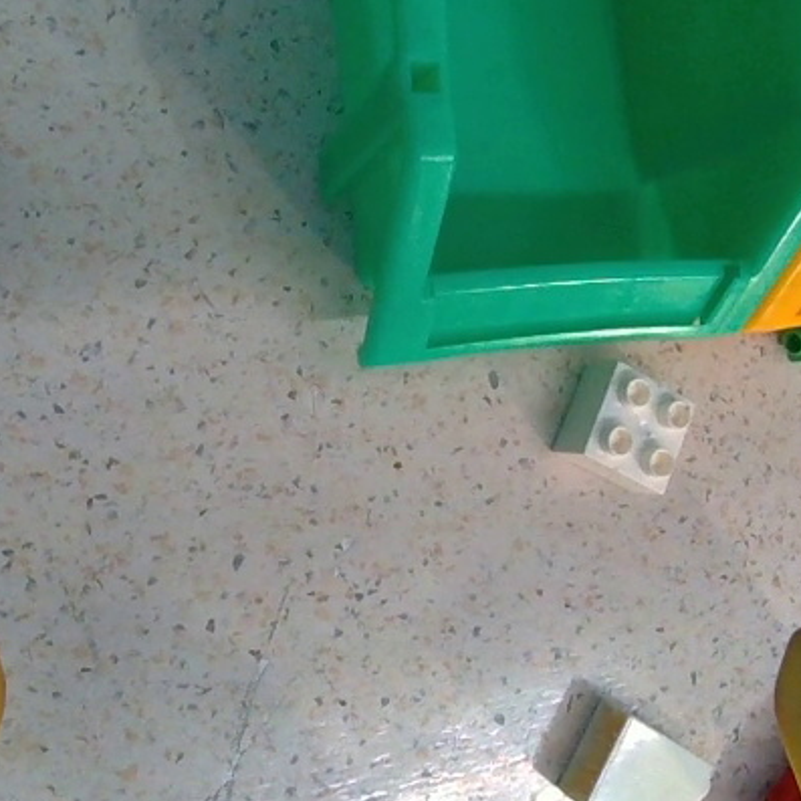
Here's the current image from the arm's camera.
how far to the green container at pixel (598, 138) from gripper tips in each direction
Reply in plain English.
Roughly 0.07 m to the right, 0.03 m up and 0.20 m forward.
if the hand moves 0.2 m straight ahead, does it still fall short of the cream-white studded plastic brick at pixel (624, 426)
No.
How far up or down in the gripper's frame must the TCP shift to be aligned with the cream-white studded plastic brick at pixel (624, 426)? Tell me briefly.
Move the gripper 0.05 m down.
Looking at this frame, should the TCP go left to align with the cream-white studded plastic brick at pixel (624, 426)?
No.
